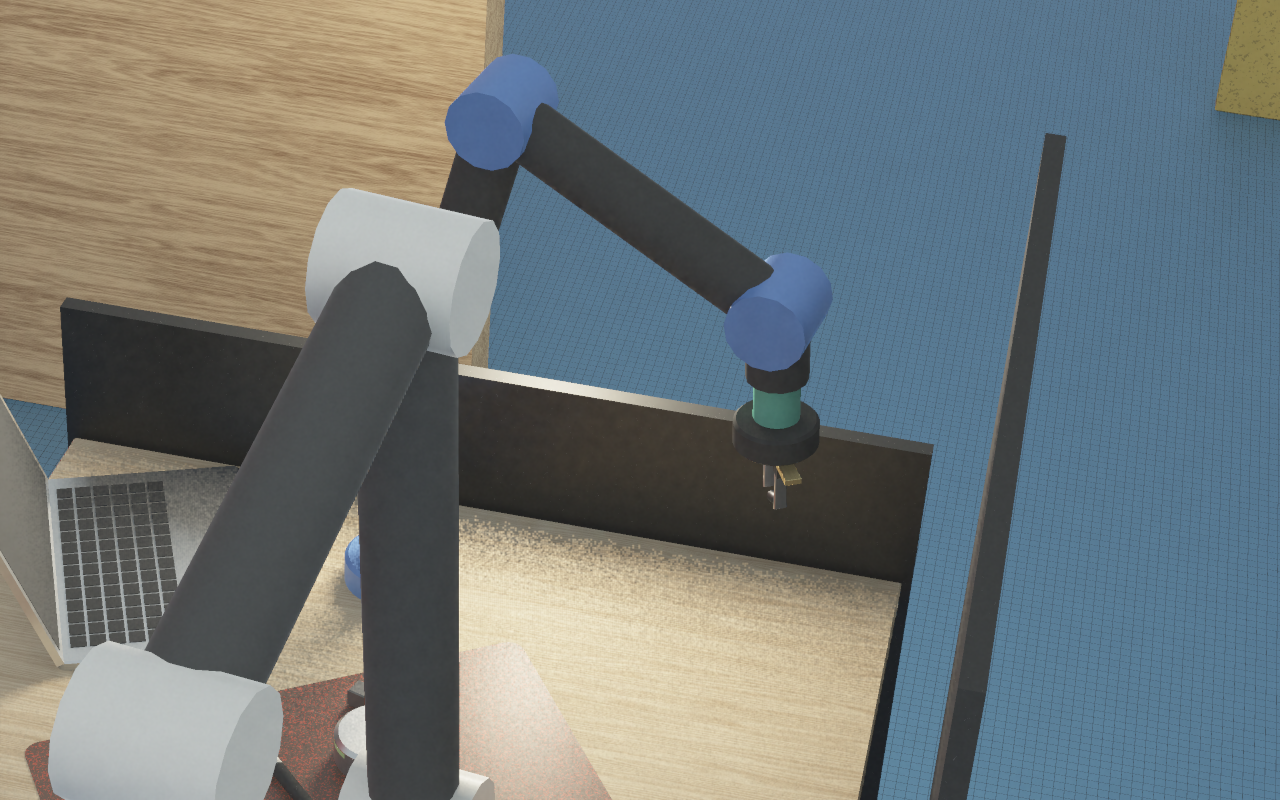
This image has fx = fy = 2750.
**Question:** From where this photo was taken, how far away is point (934,599), in cm? Roughly is fine. Don't use digits.
**Answer:** four hundred eighteen centimetres

**Question:** point (973,337) or the laptop located at (98,545) nearer to camera
**Answer:** the laptop located at (98,545)

**Question:** Which is the more faraway one, point (118,571) or point (52,223)?
**Answer:** point (52,223)

**Question:** Measure the laptop located at (98,545) to point (45,505), straight line. Use cm. Roughly is fine. Don't use digits.
**Answer:** eight centimetres

**Question:** Tell me the distance from the camera to point (45,505). Use cm. Roughly is fine. Don't use digits.
**Answer:** two hundred eighty-six centimetres

